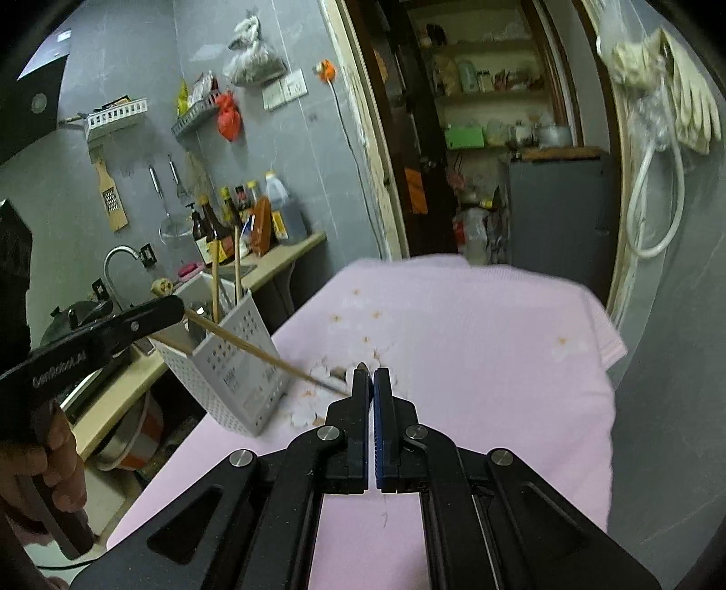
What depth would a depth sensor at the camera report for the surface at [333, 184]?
About 78.7 centimeters.
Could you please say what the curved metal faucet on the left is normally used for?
Dispensing water at a sink.
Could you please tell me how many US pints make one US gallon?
There are 8 US pints in one US gallon.
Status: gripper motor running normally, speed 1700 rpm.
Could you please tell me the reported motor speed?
It is 1700 rpm.
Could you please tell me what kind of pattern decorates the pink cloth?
The pink cloth has a scattered floral pattern.
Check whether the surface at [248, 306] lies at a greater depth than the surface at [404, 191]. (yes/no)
No.
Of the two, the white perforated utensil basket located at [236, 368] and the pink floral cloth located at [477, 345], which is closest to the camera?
The white perforated utensil basket.
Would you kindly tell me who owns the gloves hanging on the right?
Sorry, the photo can't show that.
